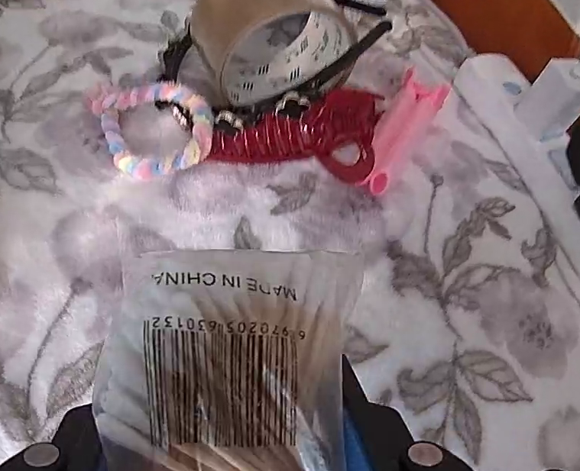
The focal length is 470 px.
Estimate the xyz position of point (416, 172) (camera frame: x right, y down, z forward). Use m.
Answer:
(0.079, -0.038, 0.281)

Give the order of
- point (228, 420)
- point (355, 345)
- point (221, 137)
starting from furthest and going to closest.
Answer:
1. point (221, 137)
2. point (355, 345)
3. point (228, 420)

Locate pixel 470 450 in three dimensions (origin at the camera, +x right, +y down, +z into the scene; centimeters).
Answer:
(9.0, 10.1, 19.8)

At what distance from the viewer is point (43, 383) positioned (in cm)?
17.6

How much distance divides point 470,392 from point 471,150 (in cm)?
16.5

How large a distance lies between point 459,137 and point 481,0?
0.527 feet

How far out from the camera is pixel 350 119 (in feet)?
0.752

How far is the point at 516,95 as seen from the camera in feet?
1.007

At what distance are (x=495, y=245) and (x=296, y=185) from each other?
125mm

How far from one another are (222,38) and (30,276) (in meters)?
0.155

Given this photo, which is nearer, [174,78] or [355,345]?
[355,345]

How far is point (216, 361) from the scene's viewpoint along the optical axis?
91 mm

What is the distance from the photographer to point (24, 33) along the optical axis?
0.289 m

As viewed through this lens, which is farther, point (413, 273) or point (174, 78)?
point (174, 78)

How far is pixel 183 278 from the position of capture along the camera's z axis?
9.9cm

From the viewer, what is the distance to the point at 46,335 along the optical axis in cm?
18.8

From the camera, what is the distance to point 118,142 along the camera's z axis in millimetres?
241
